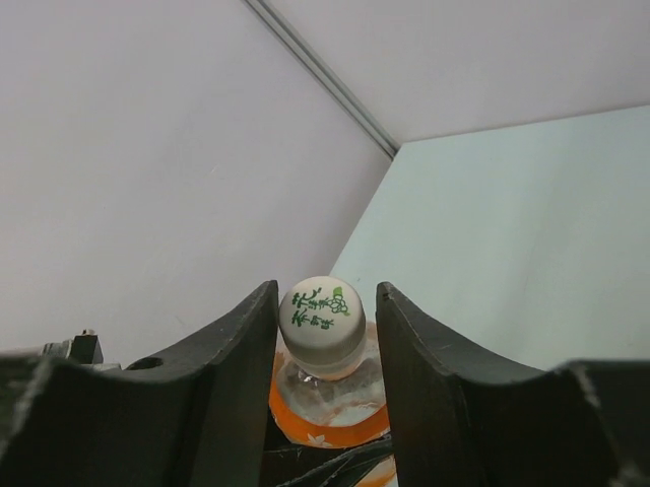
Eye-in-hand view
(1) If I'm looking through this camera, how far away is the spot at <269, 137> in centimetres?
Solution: 84.6 cm
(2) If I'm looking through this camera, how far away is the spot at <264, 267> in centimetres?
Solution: 87.4 cm
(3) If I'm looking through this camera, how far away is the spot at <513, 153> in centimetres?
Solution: 70.6 cm
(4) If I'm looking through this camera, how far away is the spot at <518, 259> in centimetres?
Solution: 58.3 cm
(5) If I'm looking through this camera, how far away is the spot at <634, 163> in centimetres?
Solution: 53.7 cm
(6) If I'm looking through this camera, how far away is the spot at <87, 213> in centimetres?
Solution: 67.8 cm
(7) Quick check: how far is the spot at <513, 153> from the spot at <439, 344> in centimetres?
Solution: 71.4 cm
